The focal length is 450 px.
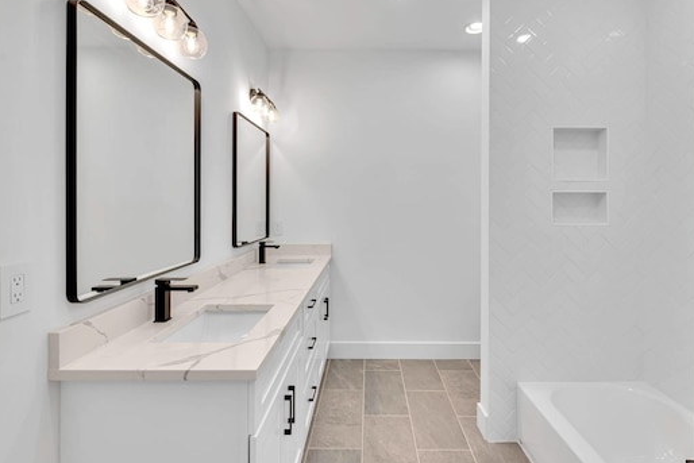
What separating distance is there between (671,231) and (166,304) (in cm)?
249

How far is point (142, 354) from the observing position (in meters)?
1.38

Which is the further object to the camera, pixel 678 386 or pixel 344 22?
pixel 344 22

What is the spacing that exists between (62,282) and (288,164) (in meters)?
2.64

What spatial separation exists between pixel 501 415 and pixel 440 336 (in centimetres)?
134

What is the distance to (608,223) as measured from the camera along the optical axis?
8.13ft

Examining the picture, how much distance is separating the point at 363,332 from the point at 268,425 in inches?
97.4

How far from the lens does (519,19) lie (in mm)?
2449

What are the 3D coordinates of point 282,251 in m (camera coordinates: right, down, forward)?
(-0.54, 0.17, 3.83)

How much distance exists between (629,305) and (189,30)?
104 inches

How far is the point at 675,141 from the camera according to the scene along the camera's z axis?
2269 millimetres

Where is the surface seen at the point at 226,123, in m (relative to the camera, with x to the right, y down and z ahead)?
(-0.74, -0.66, 2.77)

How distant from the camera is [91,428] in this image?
129cm

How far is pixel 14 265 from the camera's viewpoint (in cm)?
115

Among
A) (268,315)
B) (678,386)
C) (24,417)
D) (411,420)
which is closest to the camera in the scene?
(24,417)

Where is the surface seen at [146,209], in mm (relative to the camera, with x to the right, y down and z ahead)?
(-778, -85, 1779)

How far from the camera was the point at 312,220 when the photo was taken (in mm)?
3870

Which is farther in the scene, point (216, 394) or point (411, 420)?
point (411, 420)

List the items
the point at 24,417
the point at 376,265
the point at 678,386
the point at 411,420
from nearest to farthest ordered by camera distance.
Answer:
the point at 24,417 → the point at 678,386 → the point at 411,420 → the point at 376,265

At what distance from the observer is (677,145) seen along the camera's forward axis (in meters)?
2.26

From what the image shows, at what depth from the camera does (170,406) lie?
1.27m

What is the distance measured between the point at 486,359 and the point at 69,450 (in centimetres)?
203

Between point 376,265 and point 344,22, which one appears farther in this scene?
point 376,265
